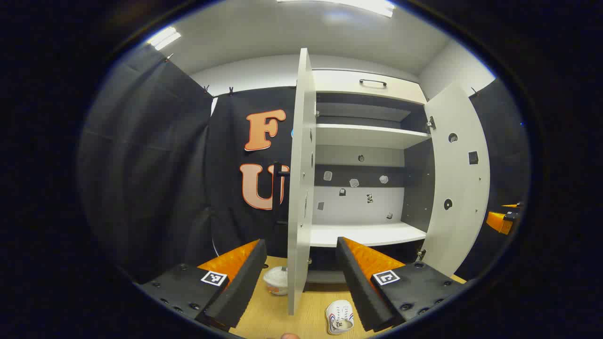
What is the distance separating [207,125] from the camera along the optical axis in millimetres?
934

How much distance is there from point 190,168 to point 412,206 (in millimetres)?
1275

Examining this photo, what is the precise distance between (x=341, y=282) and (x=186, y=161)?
3.611 feet

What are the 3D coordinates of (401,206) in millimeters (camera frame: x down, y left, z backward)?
(209, -536, -655)

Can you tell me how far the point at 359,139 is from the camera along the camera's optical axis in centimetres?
62.7

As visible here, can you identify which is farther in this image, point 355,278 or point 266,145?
point 266,145

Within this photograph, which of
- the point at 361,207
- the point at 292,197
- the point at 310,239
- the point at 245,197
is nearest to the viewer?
the point at 292,197

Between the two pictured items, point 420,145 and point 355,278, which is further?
point 420,145

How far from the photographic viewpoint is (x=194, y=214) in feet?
2.486

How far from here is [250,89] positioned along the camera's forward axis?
1.013 metres

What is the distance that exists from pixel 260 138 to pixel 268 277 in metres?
0.909

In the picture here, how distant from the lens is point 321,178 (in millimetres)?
724

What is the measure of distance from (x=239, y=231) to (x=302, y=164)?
95.5 cm

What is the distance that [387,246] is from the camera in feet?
2.013

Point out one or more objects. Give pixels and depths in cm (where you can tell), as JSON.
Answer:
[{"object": "wooden bench", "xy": [273, 320]}, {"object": "small white tub", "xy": [276, 281], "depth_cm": 45.7}, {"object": "shoe cabinet", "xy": [368, 188], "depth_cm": 69.3}]

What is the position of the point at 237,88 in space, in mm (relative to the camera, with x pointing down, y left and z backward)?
(-811, 545, -1019)

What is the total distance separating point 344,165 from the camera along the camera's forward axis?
719 millimetres

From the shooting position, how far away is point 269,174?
938 millimetres
